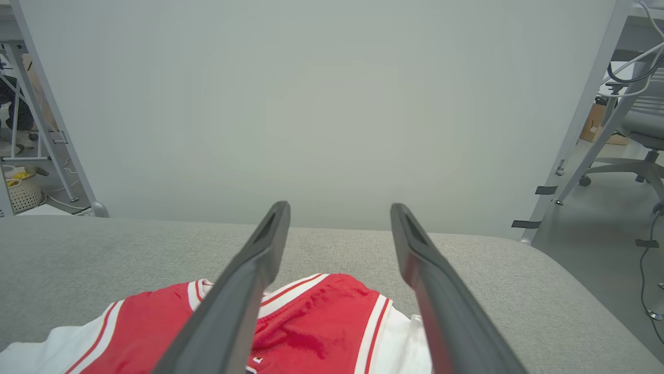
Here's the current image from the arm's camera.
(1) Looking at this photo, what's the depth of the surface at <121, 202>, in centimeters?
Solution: About 67 centimeters.
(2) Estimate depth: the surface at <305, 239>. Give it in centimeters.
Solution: About 39 centimeters.
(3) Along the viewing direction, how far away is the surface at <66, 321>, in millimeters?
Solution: About 238 millimeters.
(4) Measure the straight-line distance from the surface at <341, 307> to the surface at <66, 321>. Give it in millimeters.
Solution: About 274 millimeters.
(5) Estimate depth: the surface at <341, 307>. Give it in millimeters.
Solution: About 255 millimeters.
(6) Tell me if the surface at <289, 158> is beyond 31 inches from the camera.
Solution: Nope.
